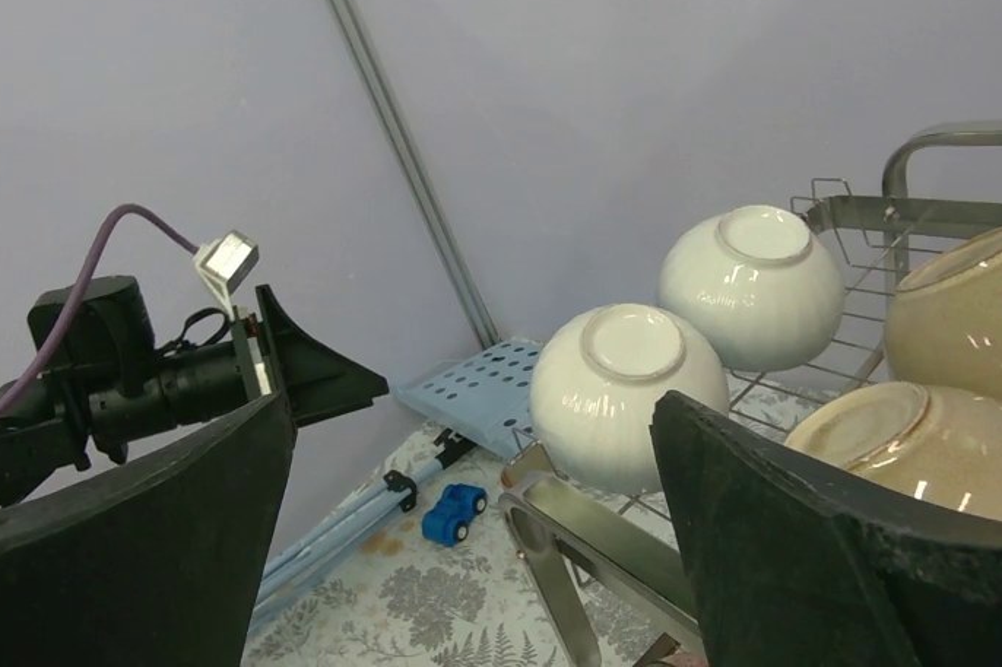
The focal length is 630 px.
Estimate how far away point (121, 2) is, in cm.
76.9
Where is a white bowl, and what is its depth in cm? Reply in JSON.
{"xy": [750, 280], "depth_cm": 36.9}
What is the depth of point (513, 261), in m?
1.082
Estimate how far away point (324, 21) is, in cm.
95.2
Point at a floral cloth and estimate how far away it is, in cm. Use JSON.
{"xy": [424, 602], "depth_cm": 77.7}
